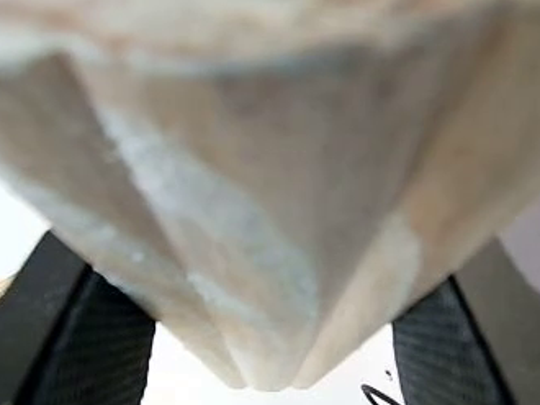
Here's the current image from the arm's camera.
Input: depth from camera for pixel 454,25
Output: 42 mm
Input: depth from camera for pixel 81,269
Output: 66 mm
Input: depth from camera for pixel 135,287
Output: 69 mm
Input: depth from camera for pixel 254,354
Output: 82 mm
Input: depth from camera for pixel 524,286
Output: 64 mm
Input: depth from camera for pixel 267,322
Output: 71 mm
